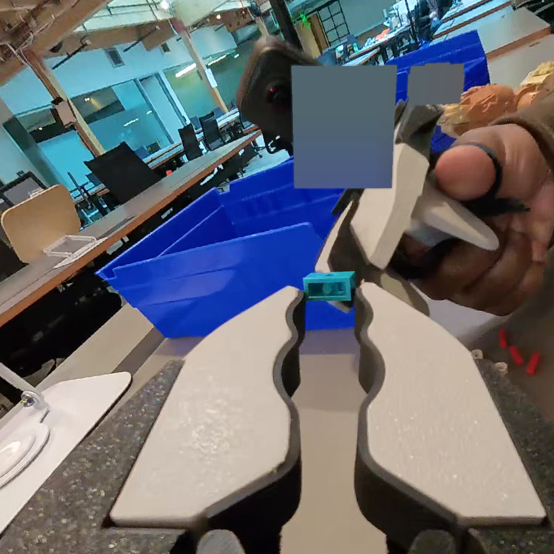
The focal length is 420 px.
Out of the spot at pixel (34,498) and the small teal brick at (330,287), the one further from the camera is the small teal brick at (330,287).
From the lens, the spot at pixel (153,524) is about 61 millimeters away.
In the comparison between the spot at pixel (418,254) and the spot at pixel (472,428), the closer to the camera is the spot at pixel (472,428).
